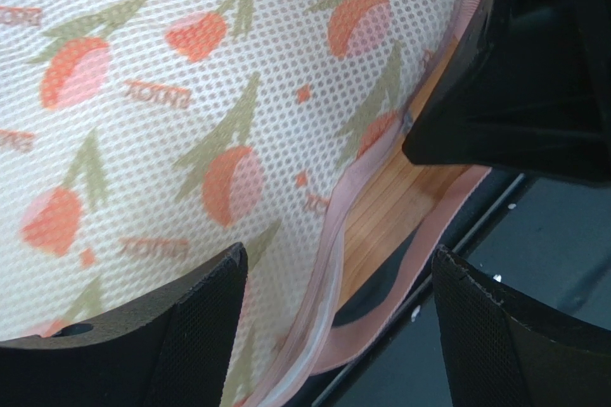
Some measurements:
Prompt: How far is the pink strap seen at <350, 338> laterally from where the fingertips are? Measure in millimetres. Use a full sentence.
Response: For the fingers to line up with the pink strap seen at <350, 338>, the hand should shift 6mm right.

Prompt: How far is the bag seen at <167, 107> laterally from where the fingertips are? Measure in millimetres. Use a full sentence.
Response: For the fingers to line up with the bag, the hand should shift 62mm left.

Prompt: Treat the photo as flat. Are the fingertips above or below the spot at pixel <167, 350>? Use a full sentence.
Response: In the photo, the fingertips are above the spot at pixel <167, 350>.

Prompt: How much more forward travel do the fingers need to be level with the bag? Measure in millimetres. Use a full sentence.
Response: The approach-axis offset between the TCP and the bag is 40mm.

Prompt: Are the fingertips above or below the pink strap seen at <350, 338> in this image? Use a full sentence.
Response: The fingertips appear above the pink strap seen at <350, 338> in the image.

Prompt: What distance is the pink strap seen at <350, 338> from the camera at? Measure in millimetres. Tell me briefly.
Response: The pink strap seen at <350, 338> sits 200mm from the camera.

